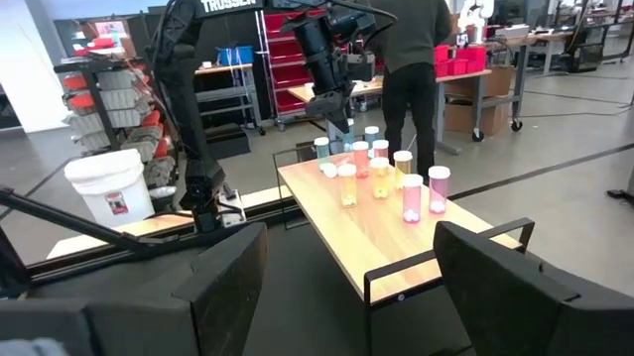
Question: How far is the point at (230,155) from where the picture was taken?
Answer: 378.8 cm

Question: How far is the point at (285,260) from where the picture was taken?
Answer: 60.9 cm

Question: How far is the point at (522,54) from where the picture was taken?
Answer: 319.4 cm

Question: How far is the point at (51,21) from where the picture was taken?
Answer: 418.3 cm

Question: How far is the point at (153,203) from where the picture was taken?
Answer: 251.8 cm

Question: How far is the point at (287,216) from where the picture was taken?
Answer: 74.0 cm

